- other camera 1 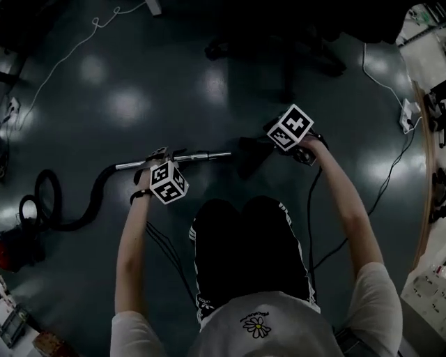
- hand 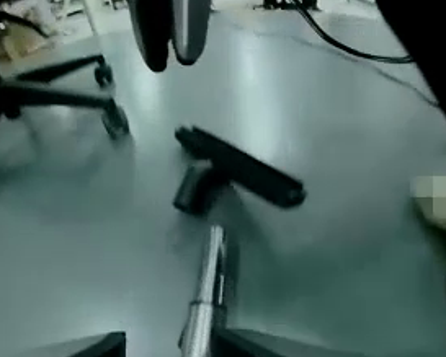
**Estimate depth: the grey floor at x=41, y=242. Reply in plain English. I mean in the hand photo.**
The grey floor at x=41, y=242 sits 31.8 cm from the camera.

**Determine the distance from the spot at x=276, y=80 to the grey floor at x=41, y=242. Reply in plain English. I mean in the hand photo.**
A straight line from the spot at x=276, y=80 to the grey floor at x=41, y=242 would be 65.8 cm long.

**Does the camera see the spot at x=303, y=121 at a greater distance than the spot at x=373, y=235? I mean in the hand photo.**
yes

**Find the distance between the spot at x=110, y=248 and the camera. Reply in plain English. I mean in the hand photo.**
The depth of the spot at x=110, y=248 is 31.6 cm.

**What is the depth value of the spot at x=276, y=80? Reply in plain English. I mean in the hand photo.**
As far as I can tell, the spot at x=276, y=80 is 65.9 cm from the camera.

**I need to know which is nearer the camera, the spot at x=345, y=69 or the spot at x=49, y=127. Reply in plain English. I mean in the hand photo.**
Checking the spot at x=345, y=69 against the spot at x=49, y=127, the one with less depth is the spot at x=49, y=127.

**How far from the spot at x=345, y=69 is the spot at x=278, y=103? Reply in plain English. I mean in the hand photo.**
Between the spot at x=278, y=103 and the spot at x=345, y=69, the distance is 31.8 cm.

